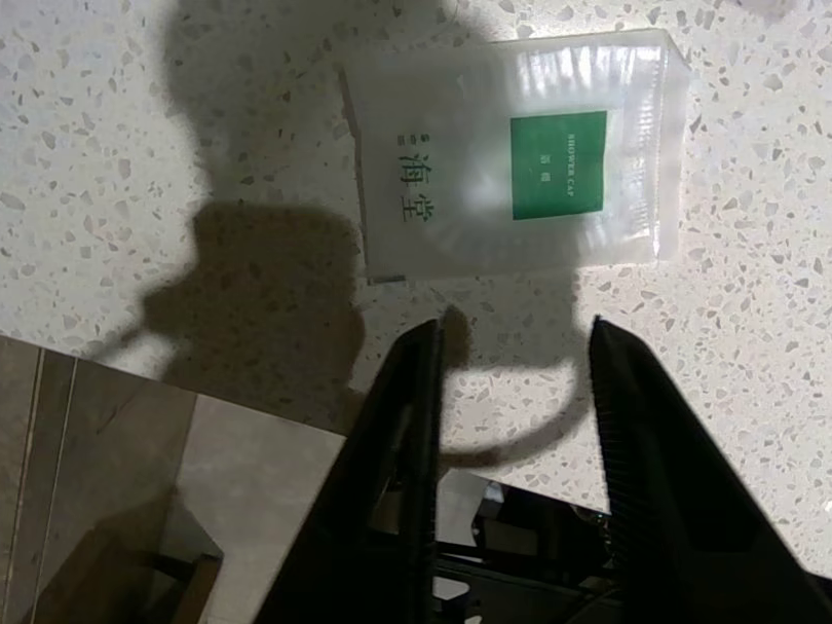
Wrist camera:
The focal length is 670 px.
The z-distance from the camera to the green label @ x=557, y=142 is 0.194m.
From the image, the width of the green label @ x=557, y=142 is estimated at 0.027m.
